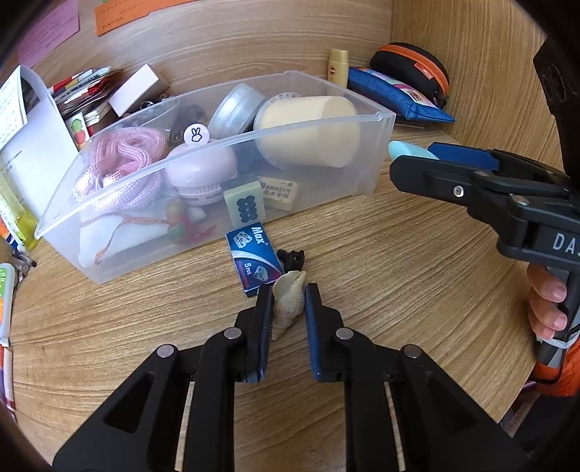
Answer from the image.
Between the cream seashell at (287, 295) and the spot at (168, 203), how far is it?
8.4 centimeters
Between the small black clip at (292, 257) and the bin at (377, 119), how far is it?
10.6 centimeters
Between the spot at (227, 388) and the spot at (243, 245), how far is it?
10.0 centimeters
